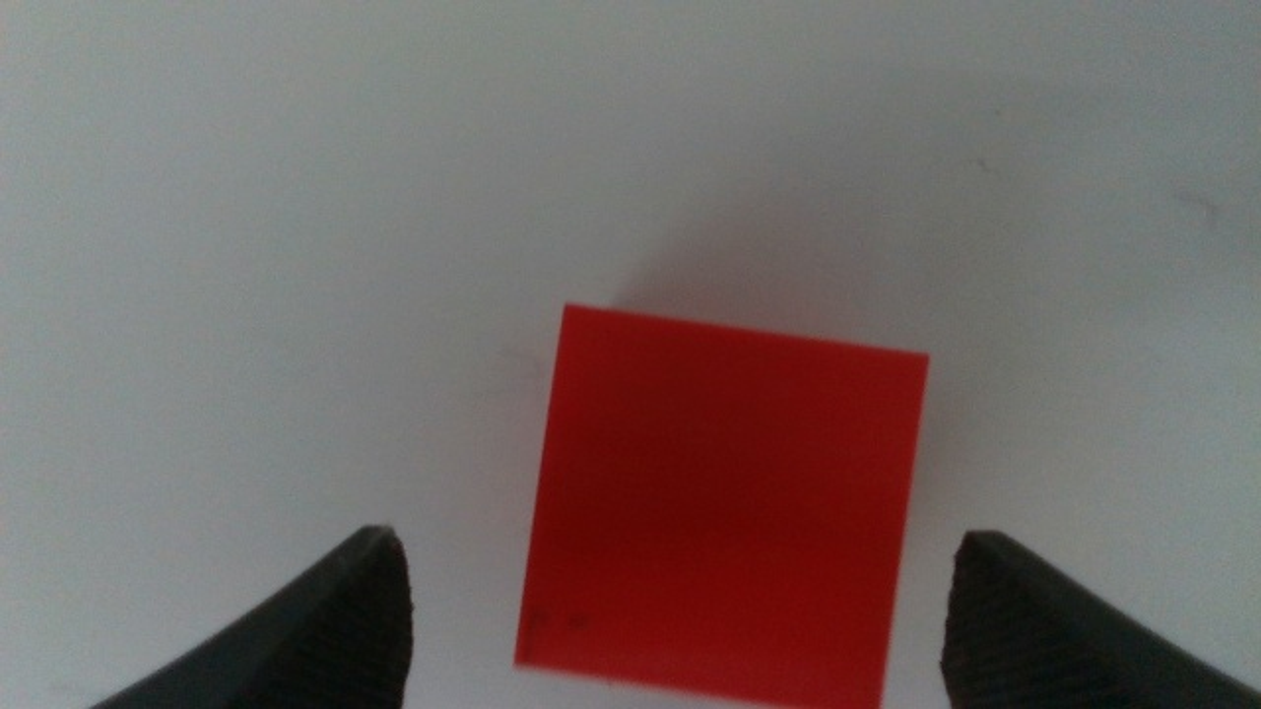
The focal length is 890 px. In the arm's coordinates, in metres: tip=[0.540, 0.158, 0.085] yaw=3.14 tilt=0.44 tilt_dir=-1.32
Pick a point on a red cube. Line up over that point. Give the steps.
Red cube: at (724, 479)
Going straight down, the gripper lands at: (689, 564)
Error right in the picture ≈ 0.005 m
Error up in the picture ≈ 0.013 m
Picture right, in the arm's axes = (cos(yaw), sin(yaw)) = (cos(3.14), sin(3.14)) = (-1.000, 0.002)
Picture up, in the arm's axes = (-sin(yaw), cos(yaw)) = (-0.002, -1.000)
Move = error right * picture right + error up * picture up = 0.005 * (-1.000, 0.002) + 0.013 * (-0.002, -1.000) = (-0.005, -0.013) m
New position = tip + move = (0.540, 0.158) + (-0.005, -0.013) = (0.535, 0.145) m
Length of the move = sqrt((-0.005)^2 + (-0.013)^2) = 0.014 m
Lined up already (within 0.02 m)? 0.014 < 0.02, so yes
